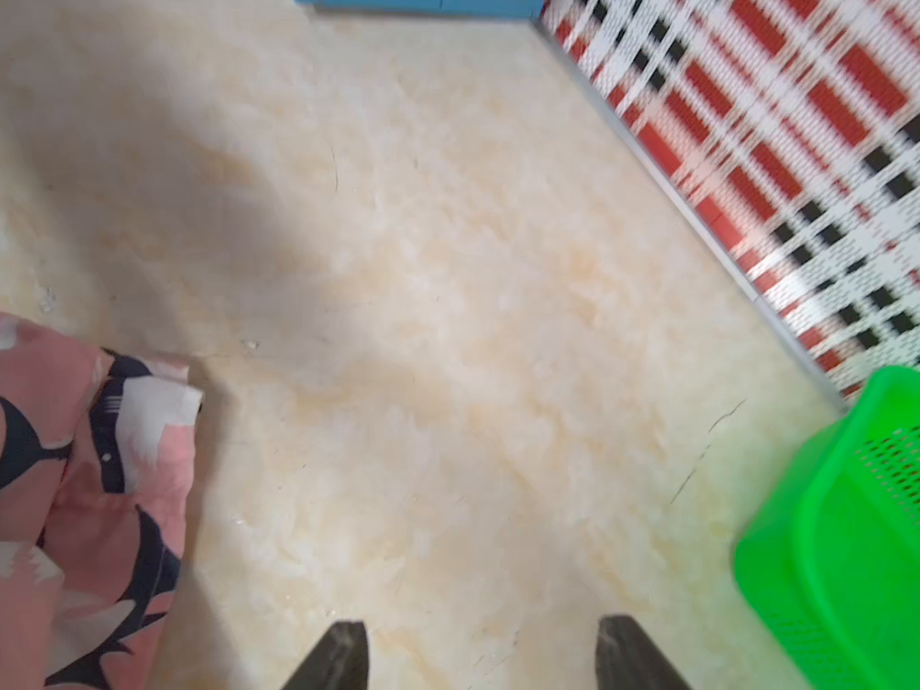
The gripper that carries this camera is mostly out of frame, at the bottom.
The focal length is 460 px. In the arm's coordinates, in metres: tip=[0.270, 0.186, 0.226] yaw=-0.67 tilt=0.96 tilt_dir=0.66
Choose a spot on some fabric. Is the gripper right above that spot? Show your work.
Fabric: pixel (75, 497)
Spot straight below the gripper: (357, 643)
Gap right in the image ≈ -0.161 m
Gap up in the image ≈ 0.065 m
Image right, in the arm's axes = (cos(yaw), sin(yaw)) = (cos(-0.67), sin(-0.67)) = (0.784, -0.621)
Image up, in the arm's axes = (-sin(yaw), cos(yaw)) = (0.621, 0.784)
Move = gap right * image right + gap up * image up = -0.161 * (0.784, -0.621) + 0.065 * (0.621, 0.784) = (-0.086, 0.151) m
New position = tip + move = (0.270, 0.186) + (-0.086, 0.151) = (0.184, 0.337) m
Length of the move = sqrt((-0.086)^2 + 0.151^2) = 0.174 m
Lined up (within 0.02 m)? 0.174 >= 0.02, so no
